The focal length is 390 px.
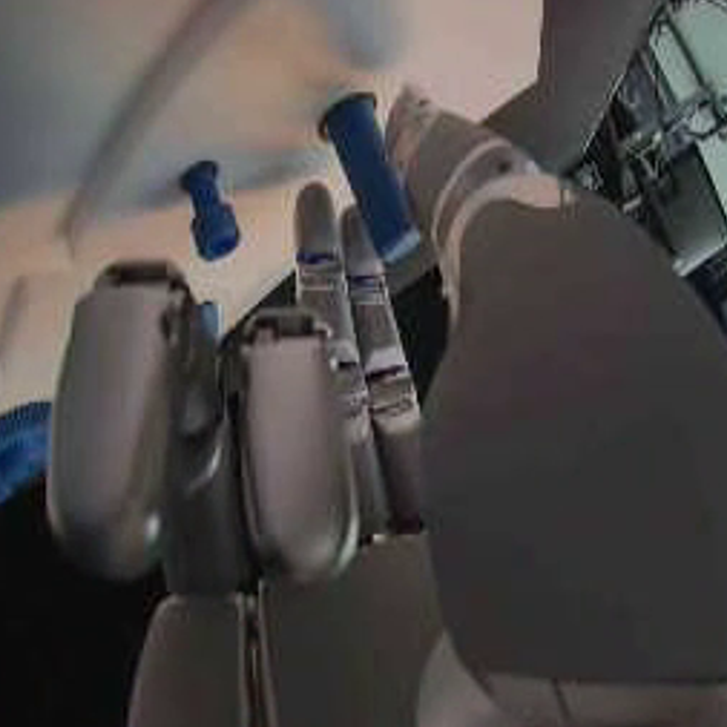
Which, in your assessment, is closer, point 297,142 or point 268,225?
point 297,142

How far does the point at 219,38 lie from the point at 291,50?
0.069 feet

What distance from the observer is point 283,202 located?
15.9cm

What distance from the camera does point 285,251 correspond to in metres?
0.22

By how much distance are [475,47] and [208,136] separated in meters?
0.10

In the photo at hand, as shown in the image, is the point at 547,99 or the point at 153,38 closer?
the point at 153,38

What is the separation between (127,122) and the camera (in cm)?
7.8

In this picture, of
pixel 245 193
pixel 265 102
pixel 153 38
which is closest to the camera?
pixel 153 38

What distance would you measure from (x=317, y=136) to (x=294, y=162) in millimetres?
12

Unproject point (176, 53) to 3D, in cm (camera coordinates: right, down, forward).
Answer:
(-4.4, -5.1, 7.0)

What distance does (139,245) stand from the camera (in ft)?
0.40

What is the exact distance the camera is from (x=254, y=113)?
0.324 feet

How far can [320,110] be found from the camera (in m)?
0.11

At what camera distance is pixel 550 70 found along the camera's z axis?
0.584 feet

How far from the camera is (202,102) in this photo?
0.08 meters

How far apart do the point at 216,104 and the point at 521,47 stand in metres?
0.14

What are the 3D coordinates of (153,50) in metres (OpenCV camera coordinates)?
(-0.048, -0.050, 0.067)

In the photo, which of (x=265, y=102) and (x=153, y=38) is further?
(x=265, y=102)

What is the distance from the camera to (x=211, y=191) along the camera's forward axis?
105 mm

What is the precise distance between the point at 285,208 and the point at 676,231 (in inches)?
59.47

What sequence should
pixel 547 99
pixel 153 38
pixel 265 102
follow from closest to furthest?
pixel 153 38 → pixel 265 102 → pixel 547 99

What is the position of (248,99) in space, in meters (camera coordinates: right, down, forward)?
(-0.033, -0.054, 0.092)

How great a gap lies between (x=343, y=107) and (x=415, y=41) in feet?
0.10
